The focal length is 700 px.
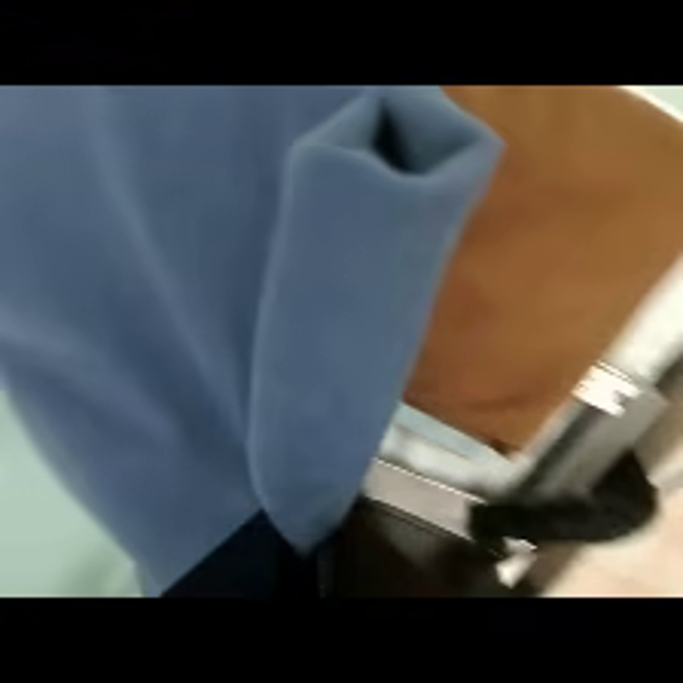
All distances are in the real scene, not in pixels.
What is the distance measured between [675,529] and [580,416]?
0.385 ft

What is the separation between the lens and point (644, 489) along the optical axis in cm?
46.0

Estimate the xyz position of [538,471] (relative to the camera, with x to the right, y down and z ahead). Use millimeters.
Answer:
(157, 60, 456)

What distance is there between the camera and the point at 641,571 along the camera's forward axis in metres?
0.49

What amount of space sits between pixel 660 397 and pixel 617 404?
0.03 meters

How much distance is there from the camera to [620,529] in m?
0.47

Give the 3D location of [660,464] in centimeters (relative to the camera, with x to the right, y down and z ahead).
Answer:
(23.5, 5.5, 45.3)

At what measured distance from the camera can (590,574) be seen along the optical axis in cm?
49.2

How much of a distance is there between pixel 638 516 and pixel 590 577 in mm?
58

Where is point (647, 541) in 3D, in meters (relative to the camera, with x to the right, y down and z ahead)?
(0.240, 0.111, 0.479)

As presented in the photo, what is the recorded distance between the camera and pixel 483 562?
489mm

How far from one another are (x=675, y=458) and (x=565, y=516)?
7.7cm

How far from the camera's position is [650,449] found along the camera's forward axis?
44.9 cm

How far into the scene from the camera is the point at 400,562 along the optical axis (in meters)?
0.15

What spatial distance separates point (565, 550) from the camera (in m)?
0.48

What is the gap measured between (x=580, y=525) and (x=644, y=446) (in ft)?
0.22

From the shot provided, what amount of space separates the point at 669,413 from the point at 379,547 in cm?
35.2

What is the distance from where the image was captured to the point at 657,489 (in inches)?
18.15
